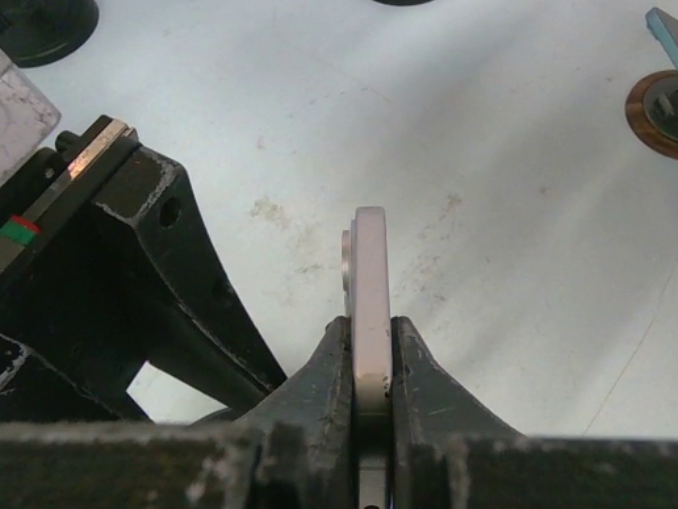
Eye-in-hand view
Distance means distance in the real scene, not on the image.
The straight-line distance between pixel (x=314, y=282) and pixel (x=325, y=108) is 16.5 centimetres.
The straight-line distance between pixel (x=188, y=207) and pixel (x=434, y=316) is 28.3 centimetres.
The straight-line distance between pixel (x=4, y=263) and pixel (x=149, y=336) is 6.3 centimetres.
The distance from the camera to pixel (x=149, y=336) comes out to 17.5 centimetres.
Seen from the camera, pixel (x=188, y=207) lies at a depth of 14.2 centimetres.
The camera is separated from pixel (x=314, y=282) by 42.1 centimetres.
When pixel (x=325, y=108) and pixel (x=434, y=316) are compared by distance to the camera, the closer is pixel (x=434, y=316).
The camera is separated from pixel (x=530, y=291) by 40.0 centimetres.
